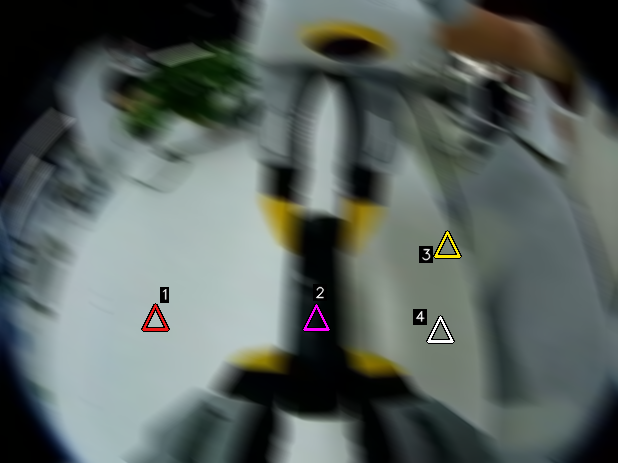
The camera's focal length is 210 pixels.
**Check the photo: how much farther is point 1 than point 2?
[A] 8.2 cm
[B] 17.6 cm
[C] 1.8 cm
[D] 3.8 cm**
A

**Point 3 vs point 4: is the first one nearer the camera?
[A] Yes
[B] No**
B

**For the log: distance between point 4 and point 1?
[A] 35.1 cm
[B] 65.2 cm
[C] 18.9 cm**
A

